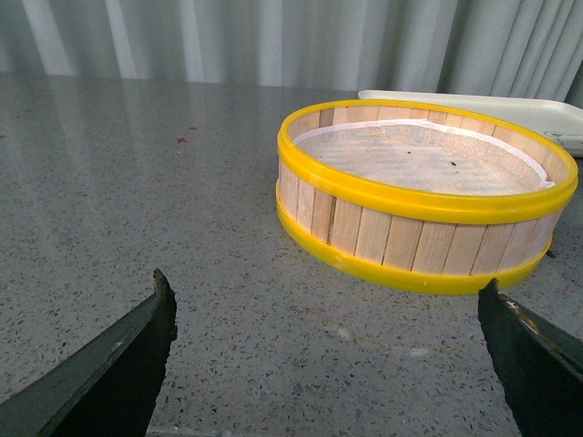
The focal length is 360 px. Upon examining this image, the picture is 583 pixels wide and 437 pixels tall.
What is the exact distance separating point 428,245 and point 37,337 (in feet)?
0.706

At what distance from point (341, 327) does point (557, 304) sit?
0.456 feet

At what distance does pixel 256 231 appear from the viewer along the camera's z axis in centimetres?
27.7

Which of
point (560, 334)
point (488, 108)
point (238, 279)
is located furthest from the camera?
point (488, 108)

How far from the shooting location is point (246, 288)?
22.3cm

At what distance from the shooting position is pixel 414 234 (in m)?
0.206

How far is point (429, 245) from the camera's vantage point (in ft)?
0.680

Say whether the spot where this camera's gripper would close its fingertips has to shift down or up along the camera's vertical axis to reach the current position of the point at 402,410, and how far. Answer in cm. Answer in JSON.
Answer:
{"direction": "down", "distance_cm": 6.1}

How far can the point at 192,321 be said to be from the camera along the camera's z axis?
0.199 m

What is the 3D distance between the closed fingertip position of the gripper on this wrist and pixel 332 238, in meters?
0.136

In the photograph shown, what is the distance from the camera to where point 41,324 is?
0.193 metres

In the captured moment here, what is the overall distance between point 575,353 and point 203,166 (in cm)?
34.8

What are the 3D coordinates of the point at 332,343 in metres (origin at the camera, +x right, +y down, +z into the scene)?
(0.021, 0.063, 0.189)

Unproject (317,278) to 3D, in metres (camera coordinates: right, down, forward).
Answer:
(0.017, 0.035, 0.234)

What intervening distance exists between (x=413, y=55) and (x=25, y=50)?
2.543 feet

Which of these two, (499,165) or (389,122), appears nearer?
(499,165)

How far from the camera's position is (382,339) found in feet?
0.634

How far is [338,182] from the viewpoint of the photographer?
0.214m

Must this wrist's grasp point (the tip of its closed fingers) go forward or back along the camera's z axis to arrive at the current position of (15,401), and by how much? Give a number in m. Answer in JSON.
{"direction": "back", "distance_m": 0.041}

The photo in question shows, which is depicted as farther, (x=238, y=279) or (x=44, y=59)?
(x=44, y=59)

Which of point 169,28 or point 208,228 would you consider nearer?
point 208,228

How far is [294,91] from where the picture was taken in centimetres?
71.1

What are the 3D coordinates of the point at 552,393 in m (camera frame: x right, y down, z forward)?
(0.054, 0.035, 0.075)

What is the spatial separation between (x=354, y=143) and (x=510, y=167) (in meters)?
0.141

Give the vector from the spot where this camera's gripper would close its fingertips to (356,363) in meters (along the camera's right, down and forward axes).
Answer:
(0.024, 0.048, 0.078)

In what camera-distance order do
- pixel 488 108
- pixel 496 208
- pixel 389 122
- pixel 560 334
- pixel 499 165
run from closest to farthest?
pixel 560 334, pixel 496 208, pixel 499 165, pixel 389 122, pixel 488 108

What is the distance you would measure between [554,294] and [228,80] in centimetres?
67.9
